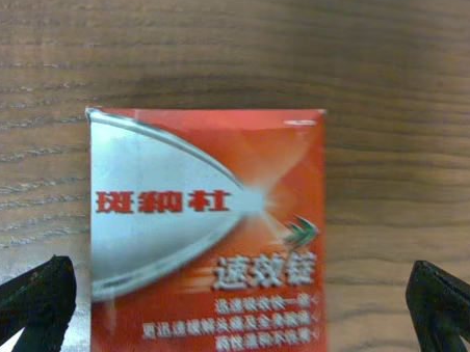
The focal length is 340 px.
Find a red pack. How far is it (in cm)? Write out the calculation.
Location: (207, 182)
Edge pixels: (92, 230), (322, 228)
Apparent span = sqrt((322 - 92)^2 + (230 - 228)^2) = 230 px
Real span ≈ 6.5 cm
Distance = focal length * real span / apparent span = 340 * 6.5 / 230 = 9.6 cm
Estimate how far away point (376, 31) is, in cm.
14.5
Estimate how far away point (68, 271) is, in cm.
9.2
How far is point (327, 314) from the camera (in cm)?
13.7
